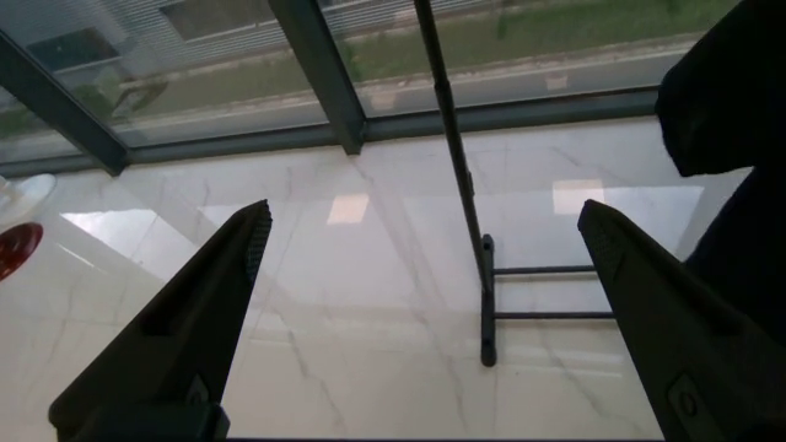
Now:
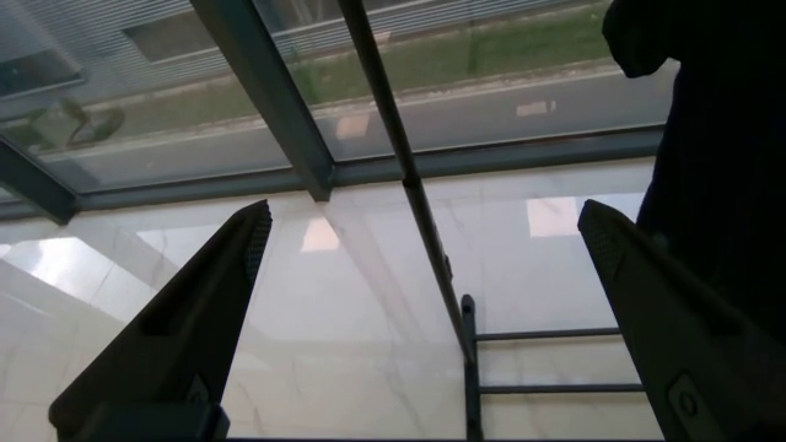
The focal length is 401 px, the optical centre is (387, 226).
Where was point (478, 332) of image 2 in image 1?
[496, 266]
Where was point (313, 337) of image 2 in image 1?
[343, 270]
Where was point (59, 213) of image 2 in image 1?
[113, 165]
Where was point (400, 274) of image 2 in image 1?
[425, 218]
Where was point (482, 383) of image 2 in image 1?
[497, 310]
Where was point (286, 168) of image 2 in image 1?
[323, 124]
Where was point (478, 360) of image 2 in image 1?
[495, 290]
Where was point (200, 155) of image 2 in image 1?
[242, 111]
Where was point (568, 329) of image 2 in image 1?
[580, 266]
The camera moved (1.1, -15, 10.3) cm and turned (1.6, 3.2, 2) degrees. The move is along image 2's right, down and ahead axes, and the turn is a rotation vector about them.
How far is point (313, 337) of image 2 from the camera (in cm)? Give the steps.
In image 1: (343, 270)
Lens distortion: small
With the camera's turn undone = (343, 270) rotated by (-1.6, -3.2, -2) degrees = (322, 284)
Disparity in y = 284 − 337 = -53 px
Pixels from centre = 284 − 226 = 58 px
Depth = (focal length × move down − pixels from centre × move ahead) / disparity = (401 × (-15) − 58 × 10.3) / (-53) = (-6015 − 597.4) / (-53) = -6612.4 / (-53) = 124.8 cm
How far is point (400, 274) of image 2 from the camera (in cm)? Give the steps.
In image 1: (425, 218)
Lens distortion: small
With the camera's turn undone = (425, 218) rotated by (-1.6, -3.2, -2) degrees = (402, 228)
Disparity in y = 228 − 274 = -46 px
Pixels from centre = 228 − 226 = 2 px
Depth = (focal length × move down − pixels from centre × move ahead) / disparity = (401 × (-15) − 2 × 10.3) / (-46) = (-6015 − 20.6) / (-46) = -6035.6 / (-46) = 131.2 cm
